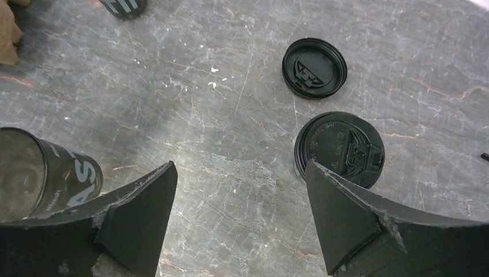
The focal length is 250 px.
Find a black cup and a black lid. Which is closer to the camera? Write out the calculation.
Black cup: at (51, 178), depth ≈ 20.4 cm
Black lid: at (315, 70), depth ≈ 36.2 cm
Depths: 20.4 < 36.2
Answer: black cup
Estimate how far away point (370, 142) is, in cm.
24.4
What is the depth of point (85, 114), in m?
0.364
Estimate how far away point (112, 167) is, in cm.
34.5
